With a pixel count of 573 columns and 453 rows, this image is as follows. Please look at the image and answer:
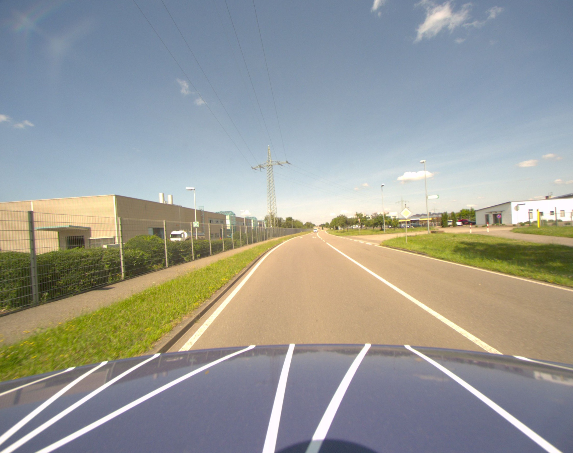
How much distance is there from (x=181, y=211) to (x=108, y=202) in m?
20.6

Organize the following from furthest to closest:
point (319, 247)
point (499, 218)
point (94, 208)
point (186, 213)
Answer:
point (186, 213) > point (499, 218) > point (94, 208) > point (319, 247)

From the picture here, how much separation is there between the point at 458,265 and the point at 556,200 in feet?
195

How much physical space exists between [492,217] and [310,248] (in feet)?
178

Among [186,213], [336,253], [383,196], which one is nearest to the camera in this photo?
[336,253]

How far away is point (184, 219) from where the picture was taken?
61632 millimetres

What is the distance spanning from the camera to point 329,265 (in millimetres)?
10105

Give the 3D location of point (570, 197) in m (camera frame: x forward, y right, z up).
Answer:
(43.31, 56.72, 5.75)

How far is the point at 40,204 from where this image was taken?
41277 mm

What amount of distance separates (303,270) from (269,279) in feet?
6.23

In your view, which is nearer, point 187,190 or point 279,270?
point 279,270

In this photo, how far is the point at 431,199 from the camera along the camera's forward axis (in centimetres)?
2339

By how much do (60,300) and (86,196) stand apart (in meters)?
43.1

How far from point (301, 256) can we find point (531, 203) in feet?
189

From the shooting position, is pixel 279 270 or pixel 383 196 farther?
pixel 383 196

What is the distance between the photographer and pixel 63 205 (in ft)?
134

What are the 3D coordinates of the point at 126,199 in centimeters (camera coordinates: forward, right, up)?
(4243, -2954, 490)

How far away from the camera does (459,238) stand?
16710mm

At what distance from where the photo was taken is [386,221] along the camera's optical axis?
4523 centimetres

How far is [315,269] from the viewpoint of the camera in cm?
923

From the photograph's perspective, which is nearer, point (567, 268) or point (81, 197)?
point (567, 268)

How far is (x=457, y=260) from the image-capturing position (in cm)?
904

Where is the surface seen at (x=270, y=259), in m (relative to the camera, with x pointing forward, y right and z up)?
(12.69, -0.88, -1.89)
